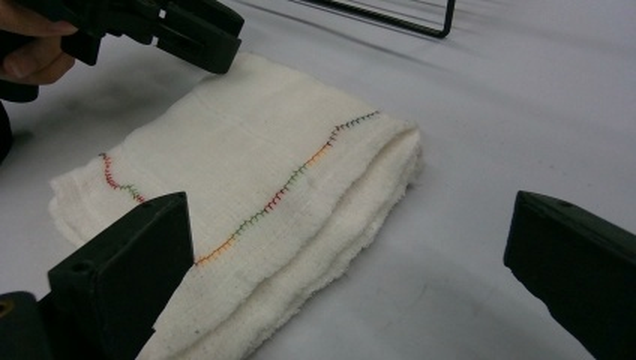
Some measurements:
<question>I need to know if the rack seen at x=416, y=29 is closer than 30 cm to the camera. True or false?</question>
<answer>true</answer>
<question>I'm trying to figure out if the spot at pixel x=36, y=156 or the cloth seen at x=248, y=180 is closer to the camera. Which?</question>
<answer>the cloth seen at x=248, y=180</answer>
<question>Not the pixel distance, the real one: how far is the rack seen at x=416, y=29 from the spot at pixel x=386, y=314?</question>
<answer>around 18 cm</answer>
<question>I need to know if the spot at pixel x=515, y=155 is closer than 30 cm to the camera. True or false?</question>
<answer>true</answer>
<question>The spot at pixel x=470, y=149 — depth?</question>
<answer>around 16 cm</answer>
